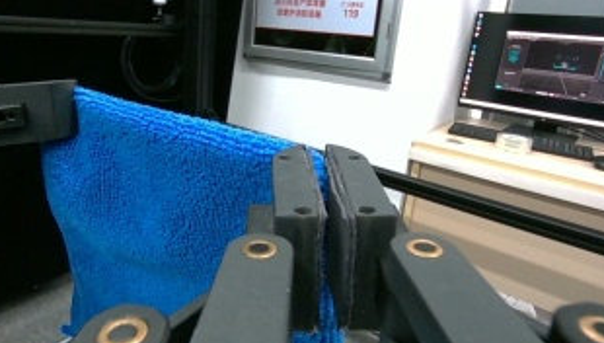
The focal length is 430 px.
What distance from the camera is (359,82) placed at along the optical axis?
1.44 meters

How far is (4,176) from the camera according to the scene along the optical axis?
1.31m

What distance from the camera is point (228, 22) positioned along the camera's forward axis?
142.8cm

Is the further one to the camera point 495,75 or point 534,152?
point 495,75

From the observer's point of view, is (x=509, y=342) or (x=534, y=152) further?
(x=534, y=152)

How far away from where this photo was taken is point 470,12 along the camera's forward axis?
1573 millimetres

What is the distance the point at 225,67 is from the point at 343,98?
433 mm

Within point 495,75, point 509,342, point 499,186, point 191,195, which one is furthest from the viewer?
point 495,75

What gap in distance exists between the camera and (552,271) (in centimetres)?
128.1

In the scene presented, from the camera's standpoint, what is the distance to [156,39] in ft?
4.77

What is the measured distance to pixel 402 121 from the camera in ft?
4.55

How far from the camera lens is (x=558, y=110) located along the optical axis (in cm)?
149.8

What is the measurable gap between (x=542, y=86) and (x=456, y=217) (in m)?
0.57

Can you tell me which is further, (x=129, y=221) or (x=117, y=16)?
(x=117, y=16)

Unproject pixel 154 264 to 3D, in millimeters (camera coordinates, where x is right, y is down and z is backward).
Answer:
(-61, 38, -174)

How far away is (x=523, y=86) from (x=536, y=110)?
9.5 centimetres

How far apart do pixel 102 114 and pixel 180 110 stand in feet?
4.79

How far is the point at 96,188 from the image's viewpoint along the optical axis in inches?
6.96

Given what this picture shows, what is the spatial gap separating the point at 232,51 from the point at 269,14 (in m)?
0.25

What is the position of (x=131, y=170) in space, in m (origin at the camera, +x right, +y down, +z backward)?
(-0.069, 0.000, -0.167)

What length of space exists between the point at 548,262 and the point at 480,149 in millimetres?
378

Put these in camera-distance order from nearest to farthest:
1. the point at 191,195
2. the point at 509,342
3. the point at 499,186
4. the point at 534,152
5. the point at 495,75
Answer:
the point at 509,342, the point at 191,195, the point at 499,186, the point at 534,152, the point at 495,75

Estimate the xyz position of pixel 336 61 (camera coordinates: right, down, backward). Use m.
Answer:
(0.115, -0.379, -1.450)
